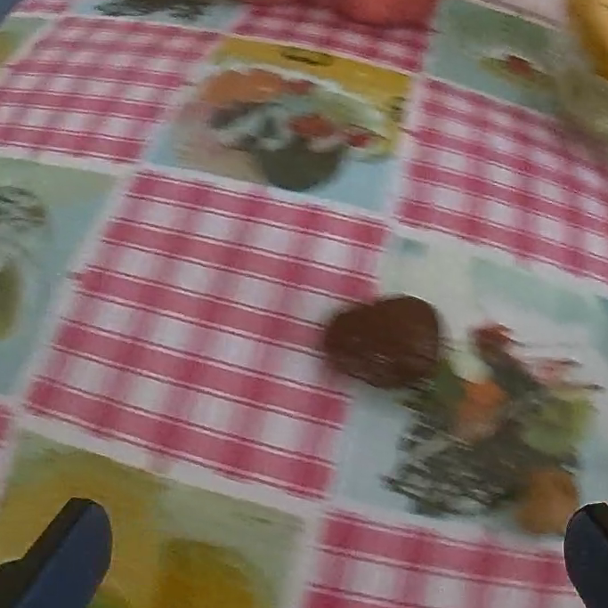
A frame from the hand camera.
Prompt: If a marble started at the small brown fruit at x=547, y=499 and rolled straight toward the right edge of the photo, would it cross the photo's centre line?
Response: no

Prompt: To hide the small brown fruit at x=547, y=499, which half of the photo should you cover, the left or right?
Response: right

